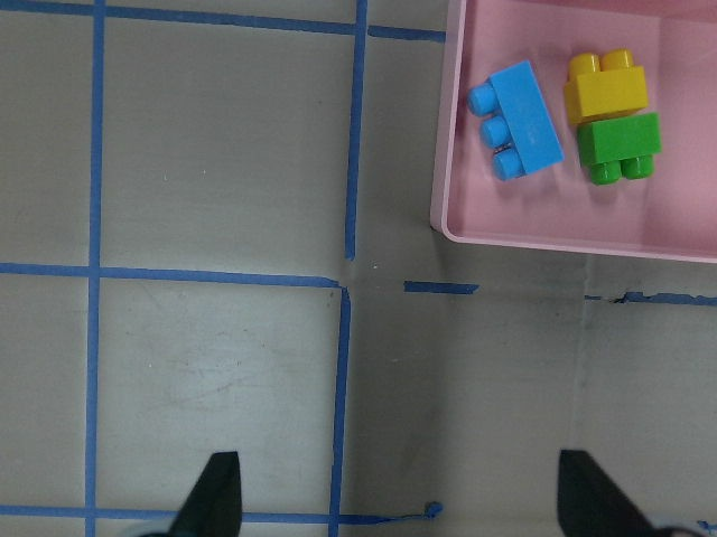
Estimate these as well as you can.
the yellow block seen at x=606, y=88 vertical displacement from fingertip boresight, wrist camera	Up: 0.186m.
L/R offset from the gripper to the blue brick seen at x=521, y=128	Right: 0.129m.
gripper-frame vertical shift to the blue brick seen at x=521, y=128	Up: 0.150m.
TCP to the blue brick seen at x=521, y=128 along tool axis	0.329m.
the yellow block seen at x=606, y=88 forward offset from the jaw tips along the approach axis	0.333m.
